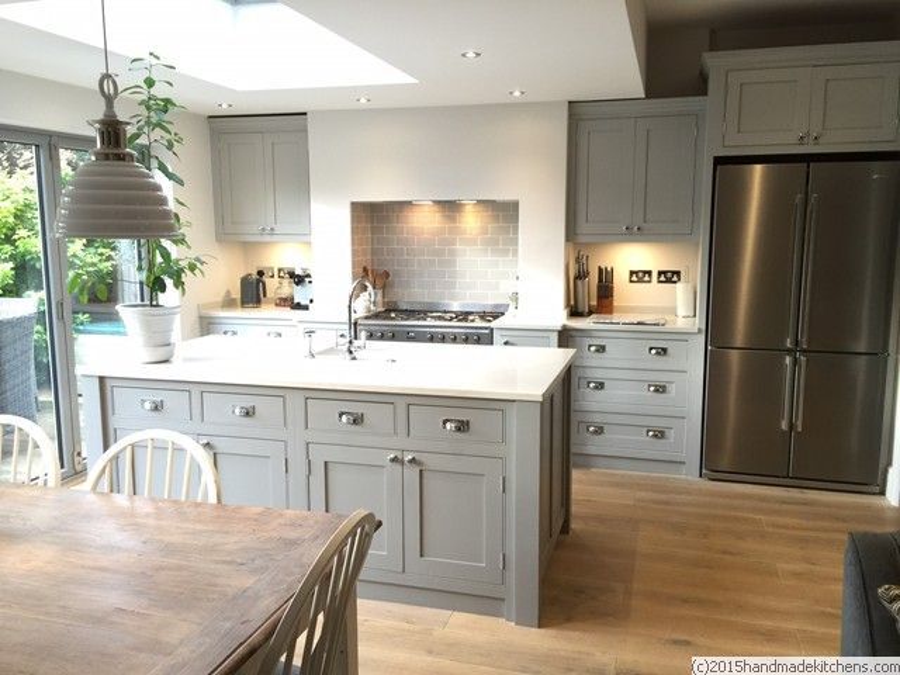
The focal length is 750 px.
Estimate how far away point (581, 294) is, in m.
5.152
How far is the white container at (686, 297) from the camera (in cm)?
490.6
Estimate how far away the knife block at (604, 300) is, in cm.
518.8
